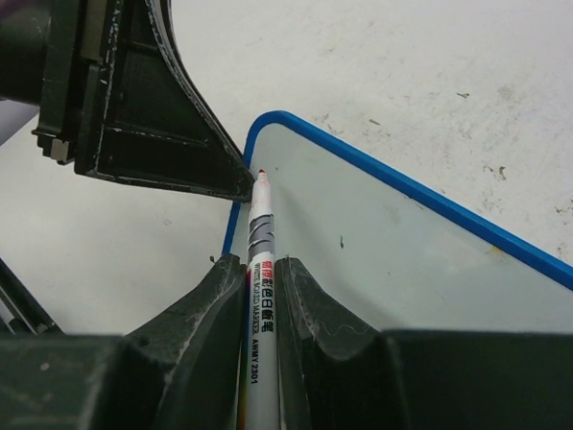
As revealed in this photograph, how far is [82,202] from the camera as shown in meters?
0.448

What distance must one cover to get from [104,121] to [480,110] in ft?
1.170

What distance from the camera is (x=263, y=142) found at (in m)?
0.214

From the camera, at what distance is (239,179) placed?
0.214 m

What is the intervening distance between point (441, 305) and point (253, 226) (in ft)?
0.283

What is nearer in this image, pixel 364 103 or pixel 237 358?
pixel 237 358

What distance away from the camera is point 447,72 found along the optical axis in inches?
17.36

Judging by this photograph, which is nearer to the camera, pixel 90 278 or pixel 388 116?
pixel 90 278

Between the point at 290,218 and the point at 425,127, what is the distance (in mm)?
249

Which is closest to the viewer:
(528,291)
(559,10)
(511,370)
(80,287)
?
(511,370)

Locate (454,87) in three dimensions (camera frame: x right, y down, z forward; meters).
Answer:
(0.171, -0.129, 0.429)

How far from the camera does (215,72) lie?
51.1cm

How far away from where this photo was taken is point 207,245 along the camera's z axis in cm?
39.0

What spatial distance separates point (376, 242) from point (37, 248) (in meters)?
0.387

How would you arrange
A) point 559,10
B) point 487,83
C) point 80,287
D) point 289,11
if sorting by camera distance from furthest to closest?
point 289,11, point 559,10, point 487,83, point 80,287

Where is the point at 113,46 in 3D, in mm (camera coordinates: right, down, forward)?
(-74, -72, 173)

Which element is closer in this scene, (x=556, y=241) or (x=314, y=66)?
(x=556, y=241)

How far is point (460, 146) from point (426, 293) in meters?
0.255

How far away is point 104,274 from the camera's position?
397 mm

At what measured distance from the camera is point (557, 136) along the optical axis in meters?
0.380

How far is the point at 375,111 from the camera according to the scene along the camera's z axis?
17.01 inches

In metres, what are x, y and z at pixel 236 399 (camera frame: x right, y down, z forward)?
(-0.012, 0.045, 0.101)

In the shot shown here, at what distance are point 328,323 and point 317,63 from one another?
1.462ft
